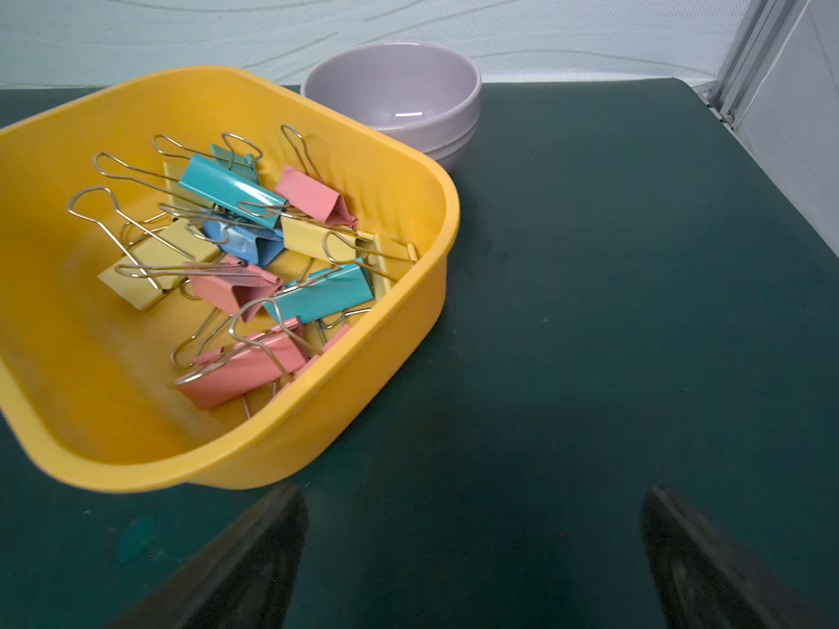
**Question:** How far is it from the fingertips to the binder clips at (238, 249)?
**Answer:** 7.9 inches

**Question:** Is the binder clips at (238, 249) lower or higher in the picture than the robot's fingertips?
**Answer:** higher

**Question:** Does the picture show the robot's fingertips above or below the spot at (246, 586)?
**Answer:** above

